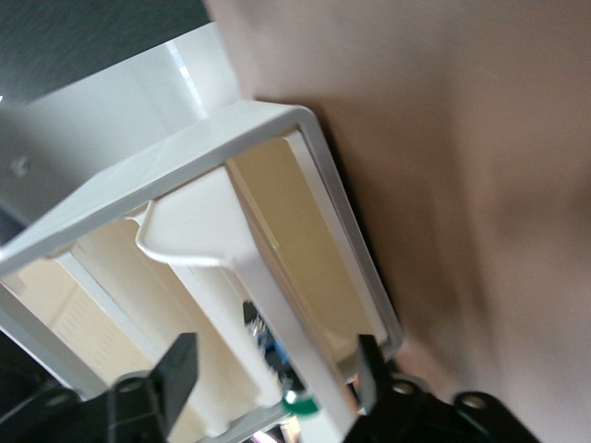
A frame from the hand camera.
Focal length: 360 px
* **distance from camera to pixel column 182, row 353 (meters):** 0.135
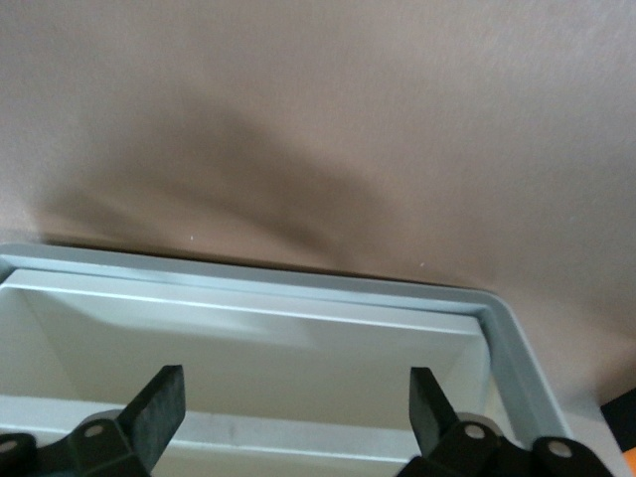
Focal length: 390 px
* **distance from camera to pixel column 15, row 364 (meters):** 0.199
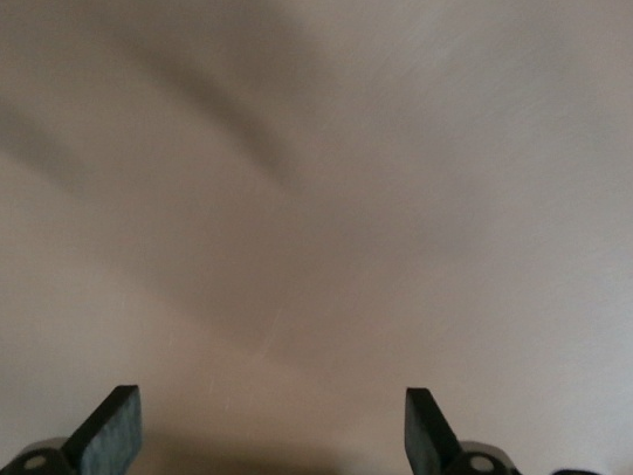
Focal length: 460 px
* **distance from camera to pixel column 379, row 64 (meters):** 0.176
